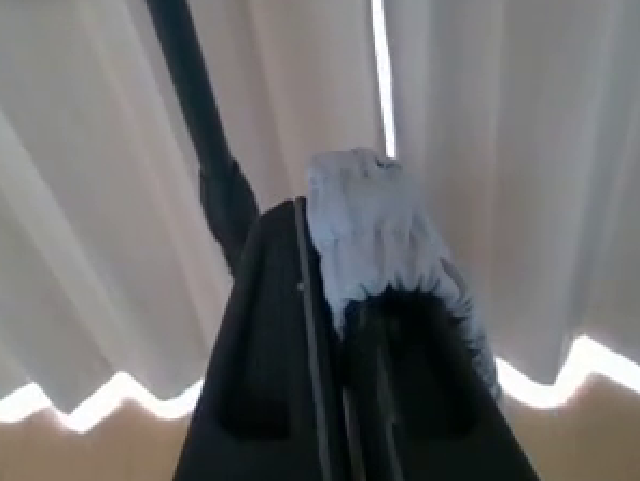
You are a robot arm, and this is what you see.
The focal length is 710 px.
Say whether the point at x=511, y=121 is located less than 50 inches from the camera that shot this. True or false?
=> true
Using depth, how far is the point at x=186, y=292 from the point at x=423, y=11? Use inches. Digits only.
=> 22.0
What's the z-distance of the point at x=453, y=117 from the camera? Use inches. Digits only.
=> 29.7
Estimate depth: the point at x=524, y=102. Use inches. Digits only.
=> 29.3
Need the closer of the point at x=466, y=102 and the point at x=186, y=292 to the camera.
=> point at x=466, y=102
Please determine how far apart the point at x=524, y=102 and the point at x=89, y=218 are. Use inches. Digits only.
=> 21.1
